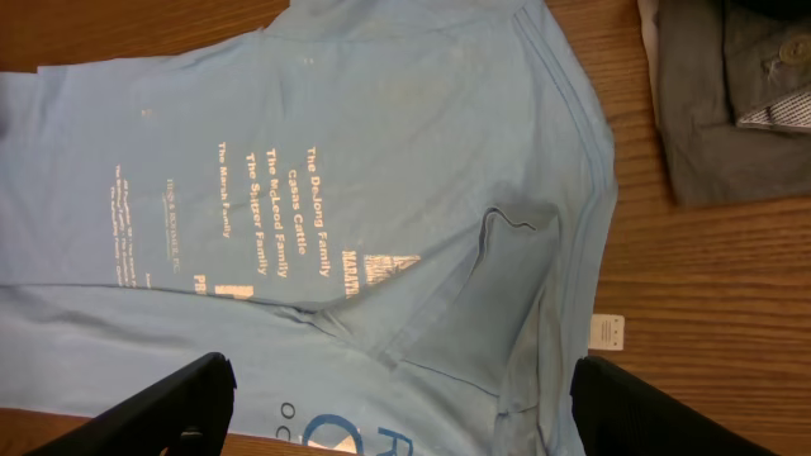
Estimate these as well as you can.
the small white tag seen at x=606, y=336 width across (cm)	2
the grey garment seen at x=733, y=164-the light blue T-shirt seen at x=308, y=198 closer to camera	grey garment
